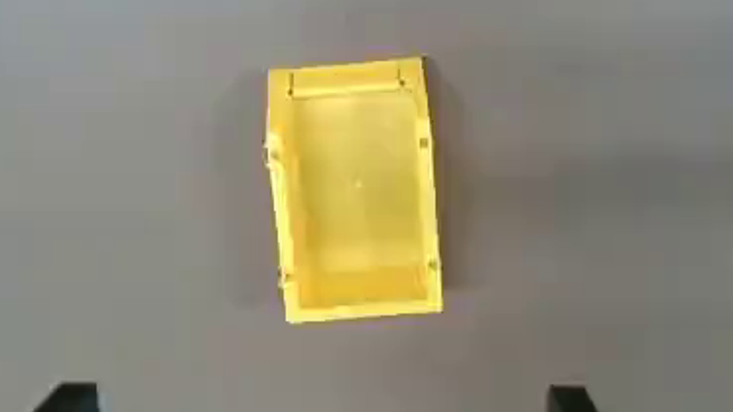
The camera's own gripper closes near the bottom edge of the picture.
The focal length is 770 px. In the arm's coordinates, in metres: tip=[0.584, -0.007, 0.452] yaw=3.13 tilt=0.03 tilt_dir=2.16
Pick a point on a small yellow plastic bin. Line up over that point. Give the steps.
Small yellow plastic bin: at (349, 125)
Going straight down, the gripper lands at: (357, 128)
Gap right in the image ≈ -0.006 m
Gap up in the image ≈ 0.003 m
Image right, in the arm's axes = (cos(yaw), sin(yaw)) = (cos(3.13), sin(3.13)) = (-1.000, 0.012)
Image up, in the arm's axes = (-sin(yaw), cos(yaw)) = (-0.012, -1.000)
Move = gap right × image right + gap up × image up = -0.006 × (-1.000, 0.012) + 0.003 × (-0.012, -1.000) = (0.006, -0.003) m
Target = tip + move = (0.584, -0.007) + (0.006, -0.003) = (0.590, -0.010) m
Distance to move = √(0.006² + (-0.003)²) = 0.007 m
Lined up before the move (within 0.02 m)? 0.007 < 0.02, so yes
